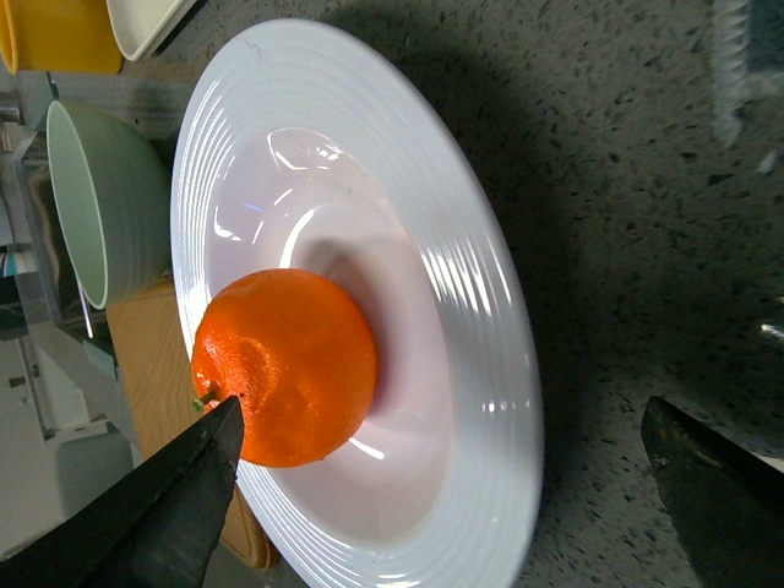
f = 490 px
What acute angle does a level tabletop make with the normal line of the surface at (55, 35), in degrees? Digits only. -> 4
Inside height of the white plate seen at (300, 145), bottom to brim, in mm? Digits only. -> 31
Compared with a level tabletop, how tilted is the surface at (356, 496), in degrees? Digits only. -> 37
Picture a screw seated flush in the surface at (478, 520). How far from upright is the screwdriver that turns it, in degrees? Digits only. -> 6
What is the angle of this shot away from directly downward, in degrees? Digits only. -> 50
